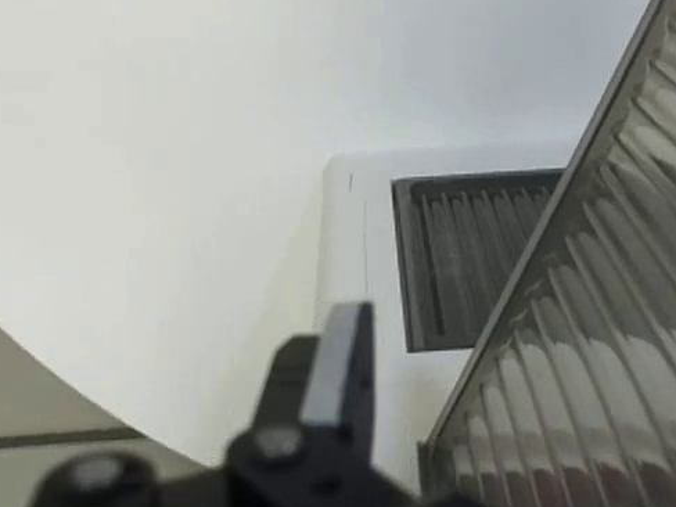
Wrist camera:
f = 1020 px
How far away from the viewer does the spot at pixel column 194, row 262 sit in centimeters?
~70.5 cm.

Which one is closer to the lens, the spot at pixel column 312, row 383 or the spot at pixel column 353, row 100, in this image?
The spot at pixel column 312, row 383.

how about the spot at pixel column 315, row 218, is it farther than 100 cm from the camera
No.

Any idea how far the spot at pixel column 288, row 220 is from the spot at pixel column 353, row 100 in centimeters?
~9.4 cm.

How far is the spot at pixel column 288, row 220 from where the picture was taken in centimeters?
~69.2 cm.

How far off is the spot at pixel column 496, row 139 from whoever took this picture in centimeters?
~66.7 cm.

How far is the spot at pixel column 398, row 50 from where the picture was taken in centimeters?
~64.5 cm.

